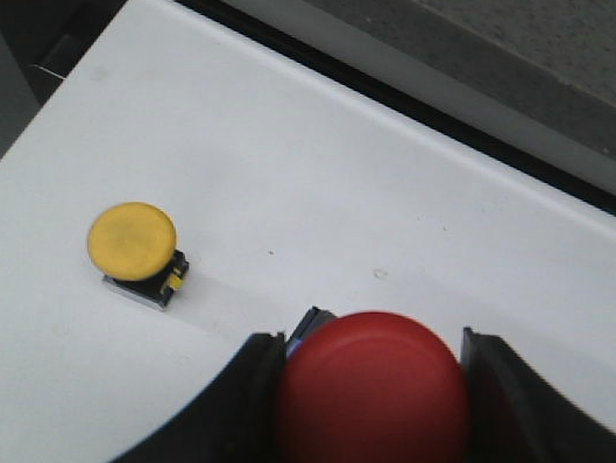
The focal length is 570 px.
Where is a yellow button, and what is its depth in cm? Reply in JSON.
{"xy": [132, 238], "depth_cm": 26.0}
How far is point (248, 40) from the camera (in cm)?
39.7
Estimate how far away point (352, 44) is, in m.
0.37
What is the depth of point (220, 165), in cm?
36.2
